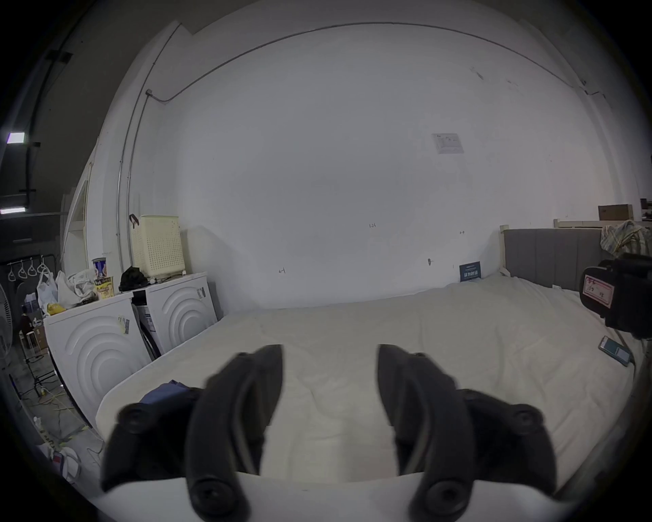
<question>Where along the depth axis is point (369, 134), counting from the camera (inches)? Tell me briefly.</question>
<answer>Point (369, 134) lies at roughly 43.1 in from the camera.</answer>
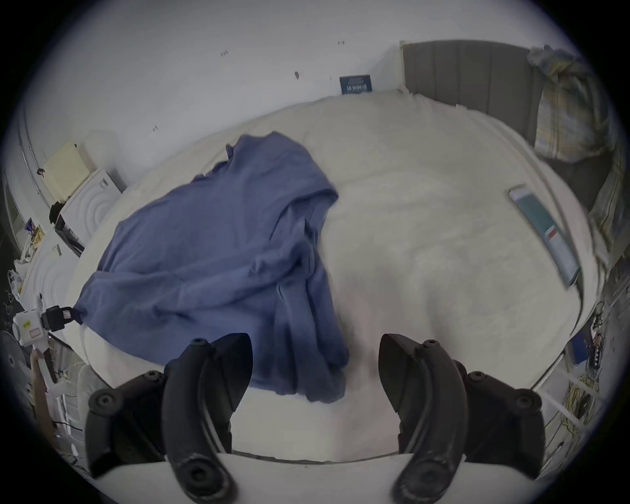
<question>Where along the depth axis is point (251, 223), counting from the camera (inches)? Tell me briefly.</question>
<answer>Point (251, 223) lies at roughly 10.3 in from the camera.</answer>
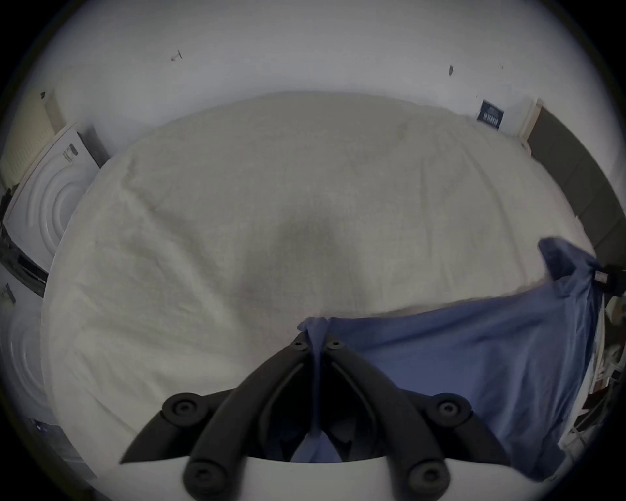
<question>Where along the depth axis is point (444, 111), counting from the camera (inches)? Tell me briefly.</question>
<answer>Point (444, 111) lies at roughly 17.1 in from the camera.</answer>
